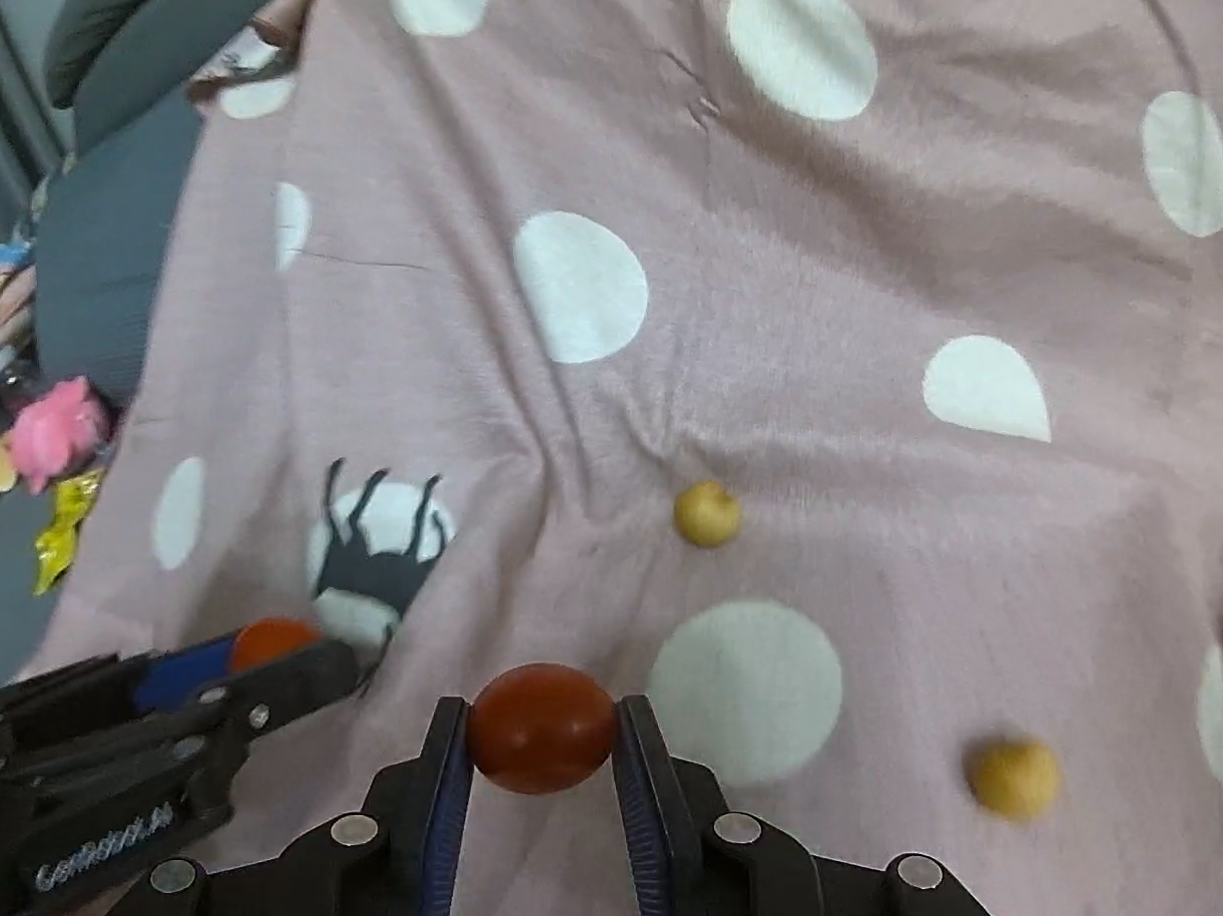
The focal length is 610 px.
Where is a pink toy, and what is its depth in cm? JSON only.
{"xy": [60, 431], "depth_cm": 47.7}
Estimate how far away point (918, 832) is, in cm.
14.5
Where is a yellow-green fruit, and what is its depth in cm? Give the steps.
Location: (704, 513)
Edges: (674, 513), (741, 513)
Span in pixels = 741 − 674 = 67 px
True span ≈ 2.7 cm
Depth = focal length × true span ÷ span in pixels = 610 × 2.7 ÷ 67 = 24.6 cm
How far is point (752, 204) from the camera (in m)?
0.24
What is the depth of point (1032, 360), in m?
0.21
